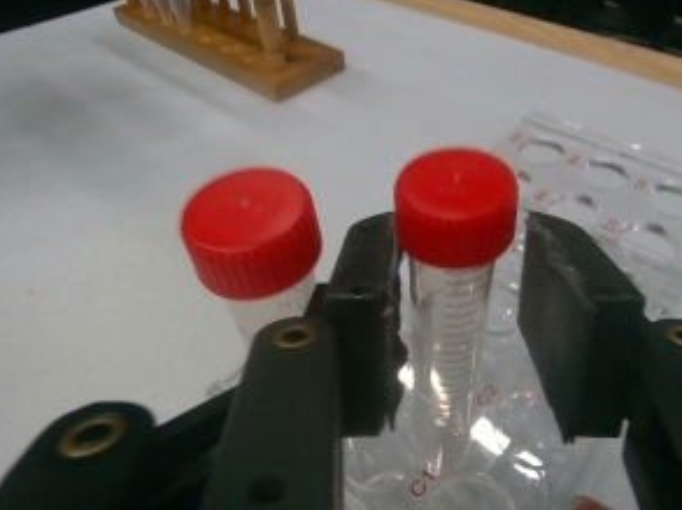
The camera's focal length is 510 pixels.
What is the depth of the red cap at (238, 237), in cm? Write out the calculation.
Actual size ≈ 1.9 cm
Edge pixels: (191, 254), (312, 213)
Size in pixels = √((312 − 191)² + (254 − 213)²) = 128 px
Distance from the camera = focal length × actual size / size in pixels = 510 × 1.9 / 128 = 7.6 cm
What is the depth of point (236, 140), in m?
0.32
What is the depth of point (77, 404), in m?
0.19
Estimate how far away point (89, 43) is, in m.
0.44
